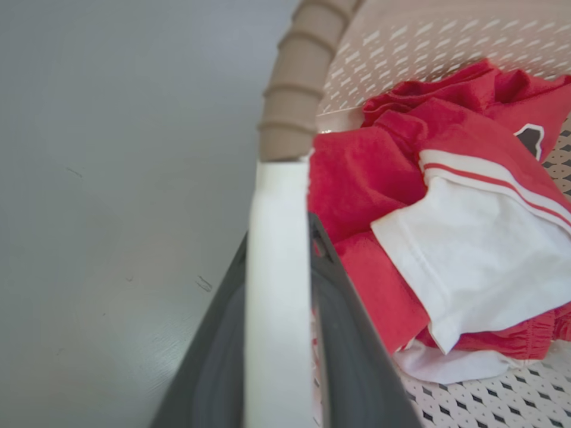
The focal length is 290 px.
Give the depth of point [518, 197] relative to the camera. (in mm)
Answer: Approximately 151 mm.
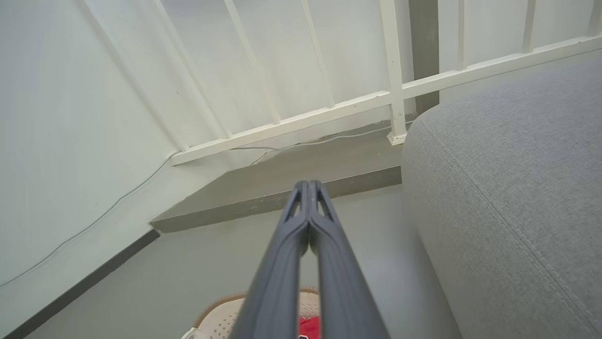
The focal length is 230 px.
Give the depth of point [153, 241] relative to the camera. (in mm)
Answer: Approximately 911 mm.
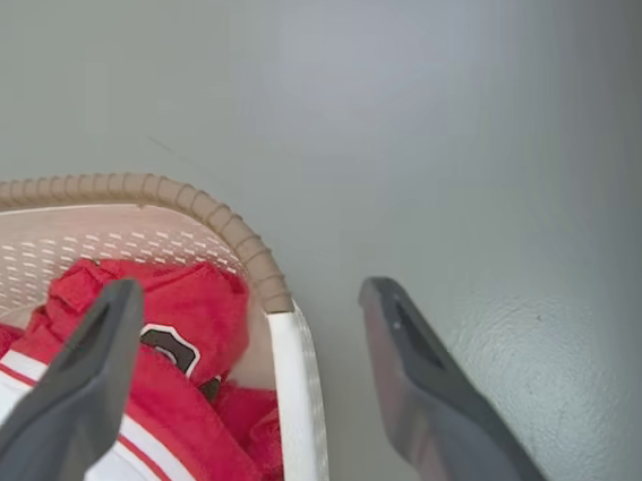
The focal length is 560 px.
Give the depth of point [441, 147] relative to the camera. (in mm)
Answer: Approximately 294 mm.
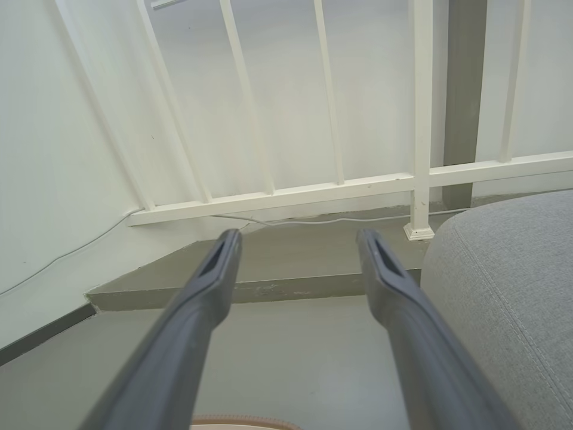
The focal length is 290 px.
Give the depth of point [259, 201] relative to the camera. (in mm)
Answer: Approximately 804 mm.
